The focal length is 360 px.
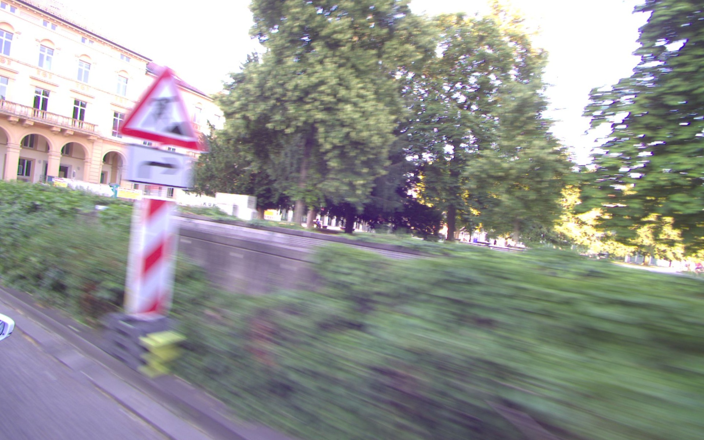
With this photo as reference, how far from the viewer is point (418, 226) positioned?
107ft

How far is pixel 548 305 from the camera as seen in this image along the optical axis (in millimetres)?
2393

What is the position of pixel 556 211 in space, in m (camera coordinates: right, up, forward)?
(8.22, 0.73, 14.62)

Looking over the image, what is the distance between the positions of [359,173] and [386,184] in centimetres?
798

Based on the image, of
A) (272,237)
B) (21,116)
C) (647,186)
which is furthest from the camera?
(21,116)

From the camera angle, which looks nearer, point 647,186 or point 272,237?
point 272,237

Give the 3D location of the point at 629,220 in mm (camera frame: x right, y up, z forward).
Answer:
(9951, 325, 13063)

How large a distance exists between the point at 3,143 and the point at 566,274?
2001 inches

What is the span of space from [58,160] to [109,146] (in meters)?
5.27

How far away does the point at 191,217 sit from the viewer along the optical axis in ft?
34.4

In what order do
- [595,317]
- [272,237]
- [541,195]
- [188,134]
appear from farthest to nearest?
1. [541,195]
2. [272,237]
3. [188,134]
4. [595,317]

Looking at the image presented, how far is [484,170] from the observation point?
633 inches

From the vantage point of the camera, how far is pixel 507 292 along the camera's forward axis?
2562 millimetres

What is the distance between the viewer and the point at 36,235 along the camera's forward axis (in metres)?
5.03

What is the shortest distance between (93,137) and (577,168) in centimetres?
4503

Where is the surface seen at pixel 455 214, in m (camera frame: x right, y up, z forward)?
(7.55, 1.08, 26.85)

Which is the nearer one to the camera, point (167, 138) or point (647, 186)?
point (167, 138)

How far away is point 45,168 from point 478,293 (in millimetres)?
51775

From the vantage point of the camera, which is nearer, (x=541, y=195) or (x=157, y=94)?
(x=157, y=94)

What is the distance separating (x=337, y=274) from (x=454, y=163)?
2059 cm

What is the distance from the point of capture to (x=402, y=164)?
2091cm

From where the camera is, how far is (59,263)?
425 centimetres

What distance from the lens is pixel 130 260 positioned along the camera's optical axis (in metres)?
4.10
